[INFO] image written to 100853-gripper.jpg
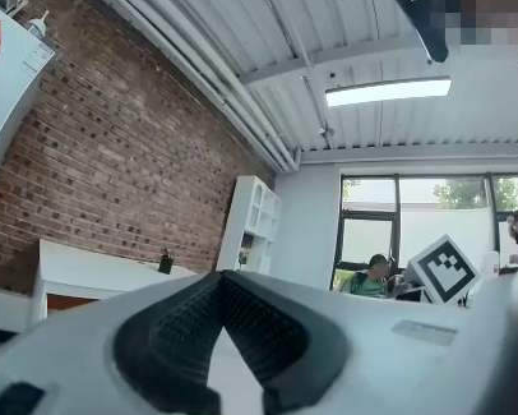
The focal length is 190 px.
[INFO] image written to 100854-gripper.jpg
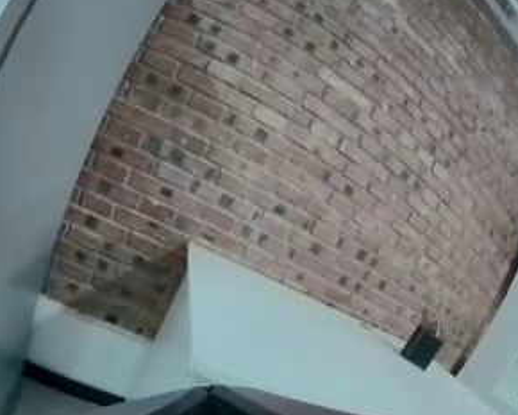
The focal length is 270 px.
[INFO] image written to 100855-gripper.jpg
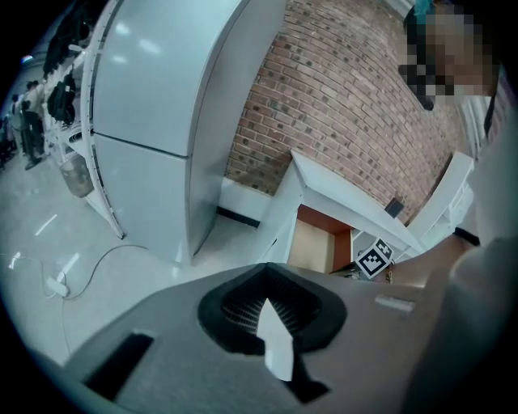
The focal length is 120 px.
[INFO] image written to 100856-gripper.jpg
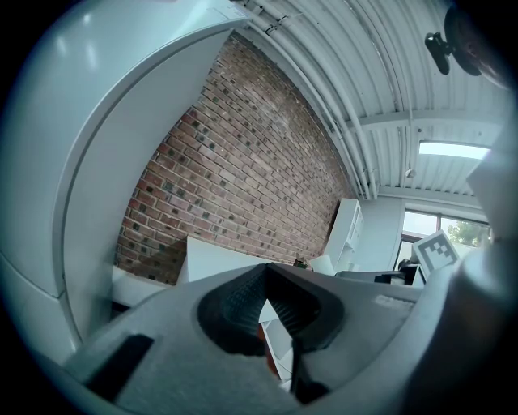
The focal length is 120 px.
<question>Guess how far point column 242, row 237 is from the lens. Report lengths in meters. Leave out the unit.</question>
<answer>0.92</answer>
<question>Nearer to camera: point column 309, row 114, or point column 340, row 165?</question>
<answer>point column 309, row 114</answer>
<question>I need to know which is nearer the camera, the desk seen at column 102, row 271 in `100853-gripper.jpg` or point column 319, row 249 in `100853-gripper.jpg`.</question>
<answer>desk seen at column 102, row 271 in `100853-gripper.jpg`</answer>
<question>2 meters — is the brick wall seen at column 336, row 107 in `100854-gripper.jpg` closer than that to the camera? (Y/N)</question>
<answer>Y</answer>
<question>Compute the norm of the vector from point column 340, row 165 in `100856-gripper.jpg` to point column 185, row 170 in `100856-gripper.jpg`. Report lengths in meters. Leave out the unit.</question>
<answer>2.14</answer>
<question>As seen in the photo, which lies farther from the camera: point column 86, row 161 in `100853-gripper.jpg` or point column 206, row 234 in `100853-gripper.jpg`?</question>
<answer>point column 206, row 234 in `100853-gripper.jpg`</answer>
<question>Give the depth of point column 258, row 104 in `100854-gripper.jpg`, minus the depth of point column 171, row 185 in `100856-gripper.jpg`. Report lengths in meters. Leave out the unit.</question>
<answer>0.24</answer>
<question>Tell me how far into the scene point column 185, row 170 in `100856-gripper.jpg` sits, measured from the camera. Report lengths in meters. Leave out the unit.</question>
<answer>0.64</answer>
